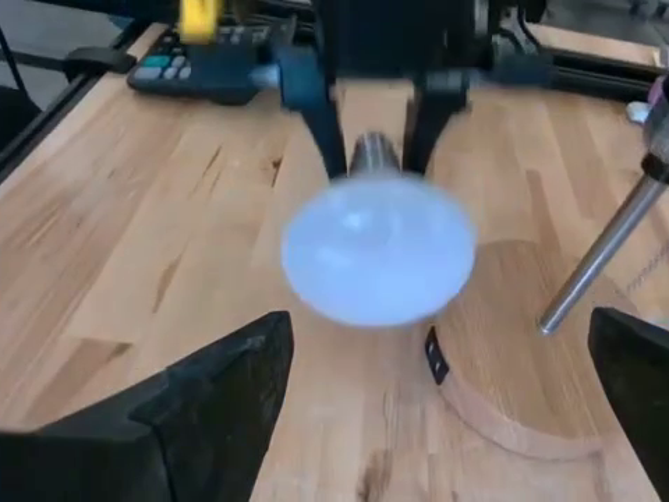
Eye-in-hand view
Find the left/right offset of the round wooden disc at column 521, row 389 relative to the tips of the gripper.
Around 2.1 inches to the right.

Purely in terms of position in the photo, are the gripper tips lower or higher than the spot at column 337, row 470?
In the photo, the gripper tips appear higher than the spot at column 337, row 470.

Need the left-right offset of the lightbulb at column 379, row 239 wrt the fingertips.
0.8 inches to the left.

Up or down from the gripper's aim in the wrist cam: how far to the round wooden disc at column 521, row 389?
That's 3.8 inches down, gripper frame.

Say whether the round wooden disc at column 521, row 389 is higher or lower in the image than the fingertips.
The round wooden disc at column 521, row 389 is lower in the image.

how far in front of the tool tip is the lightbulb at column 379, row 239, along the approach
Around 3.1 inches forward.

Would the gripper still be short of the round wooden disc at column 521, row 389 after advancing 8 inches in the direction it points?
no

